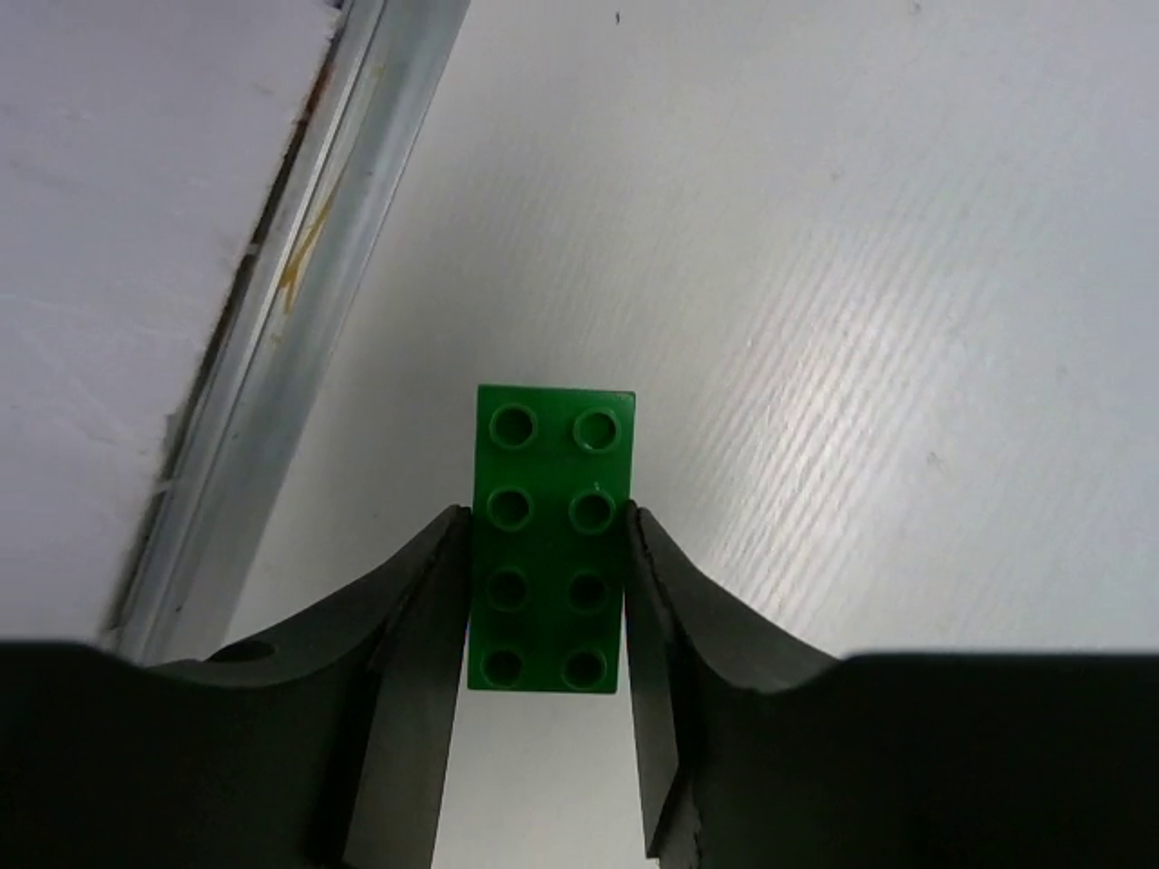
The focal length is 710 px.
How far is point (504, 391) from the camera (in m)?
0.142
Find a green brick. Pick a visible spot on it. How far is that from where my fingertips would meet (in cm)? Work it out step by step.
Where the fingertips would meet: pixel (549, 524), depth: about 14.9 cm
Green brick: pixel (549, 544), depth: about 14.3 cm
Ahead = object depth - fingertip depth = 14.3 - 14.9 = -0.6 cm
Right of the fingertips: about 0.0 cm
Down from the fingertips: about 0.3 cm
Total distance = sqrt(ahead^2 + right^2 + down^2) = sqrt((-0.6)^2 + 0.0^2 + 0.3^2) = 0.7 cm
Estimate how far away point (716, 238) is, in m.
0.234
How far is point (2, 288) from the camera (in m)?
0.252
